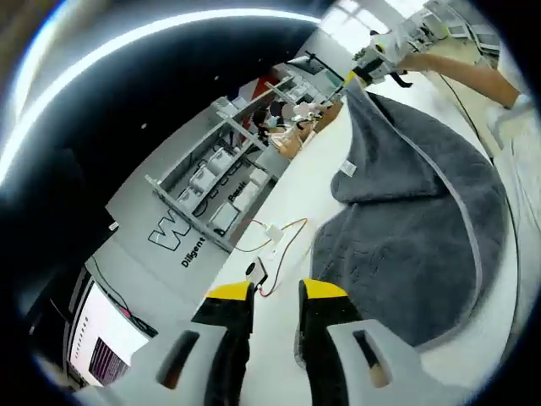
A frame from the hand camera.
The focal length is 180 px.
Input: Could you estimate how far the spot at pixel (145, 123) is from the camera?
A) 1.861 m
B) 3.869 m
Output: A
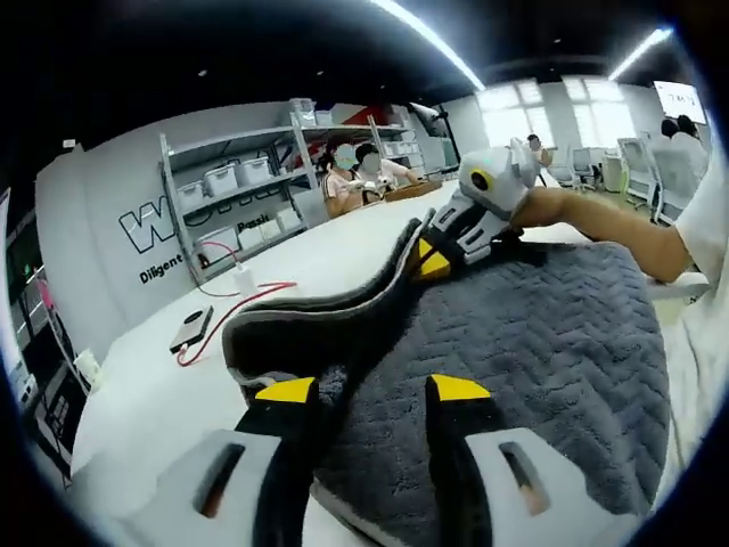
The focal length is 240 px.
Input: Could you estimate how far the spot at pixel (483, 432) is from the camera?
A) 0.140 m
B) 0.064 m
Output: B
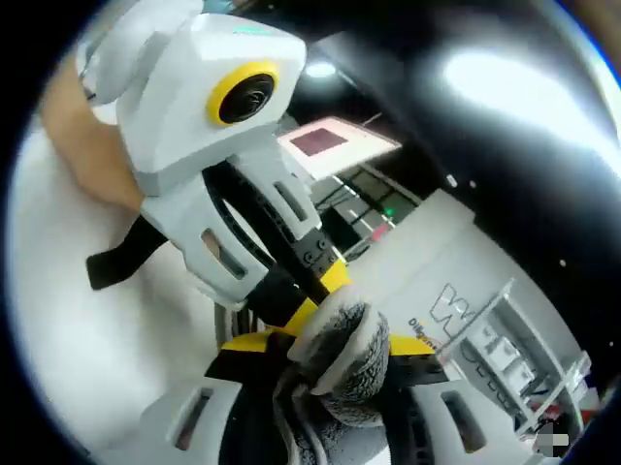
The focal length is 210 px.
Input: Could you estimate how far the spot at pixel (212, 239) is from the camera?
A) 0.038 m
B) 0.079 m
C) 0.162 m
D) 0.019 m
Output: B
